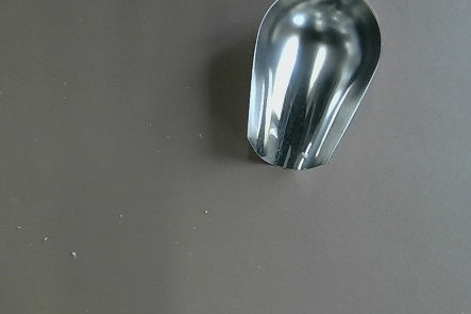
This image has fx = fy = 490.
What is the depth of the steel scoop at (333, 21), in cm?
37.7
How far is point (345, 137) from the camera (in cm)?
41.1
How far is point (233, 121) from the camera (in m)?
0.42
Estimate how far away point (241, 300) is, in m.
0.39
